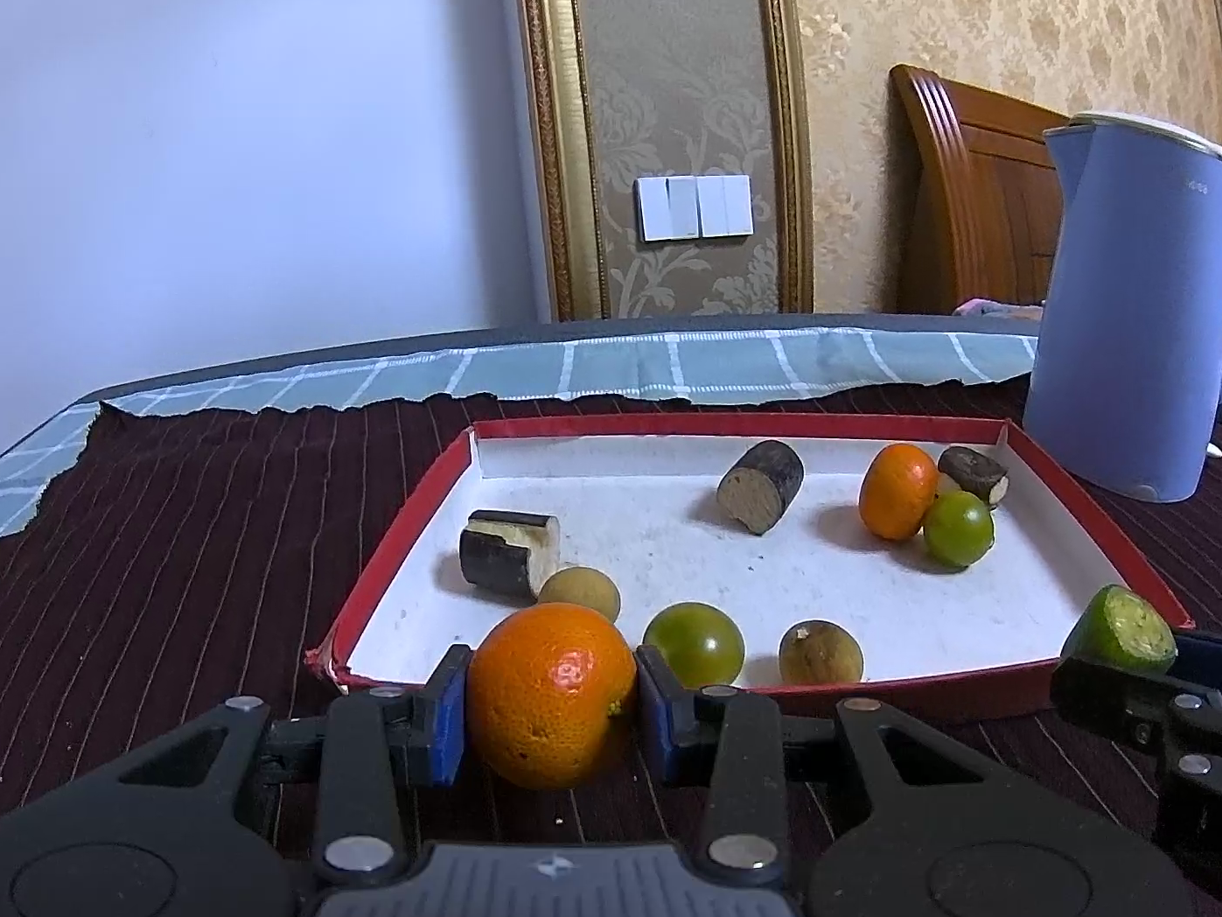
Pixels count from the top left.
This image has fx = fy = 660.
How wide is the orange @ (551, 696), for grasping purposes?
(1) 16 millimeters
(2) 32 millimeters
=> 2
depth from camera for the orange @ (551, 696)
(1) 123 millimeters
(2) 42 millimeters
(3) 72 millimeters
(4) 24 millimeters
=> 1
